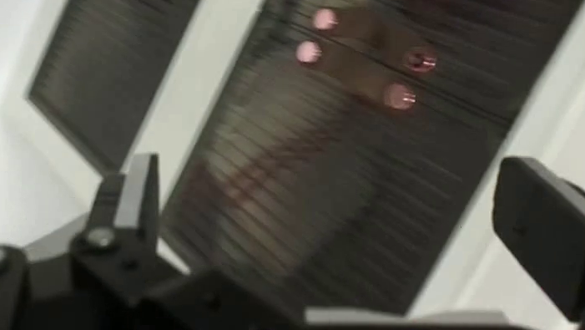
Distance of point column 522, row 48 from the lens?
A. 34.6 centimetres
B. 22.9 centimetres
A. 34.6 centimetres
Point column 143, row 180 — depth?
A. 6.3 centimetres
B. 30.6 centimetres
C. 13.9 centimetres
C. 13.9 centimetres
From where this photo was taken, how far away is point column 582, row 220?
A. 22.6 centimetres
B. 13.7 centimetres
B. 13.7 centimetres
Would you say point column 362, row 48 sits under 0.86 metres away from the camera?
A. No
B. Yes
B. Yes
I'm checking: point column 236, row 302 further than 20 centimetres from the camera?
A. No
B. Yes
A. No
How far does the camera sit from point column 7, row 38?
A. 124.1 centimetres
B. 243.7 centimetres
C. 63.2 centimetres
C. 63.2 centimetres
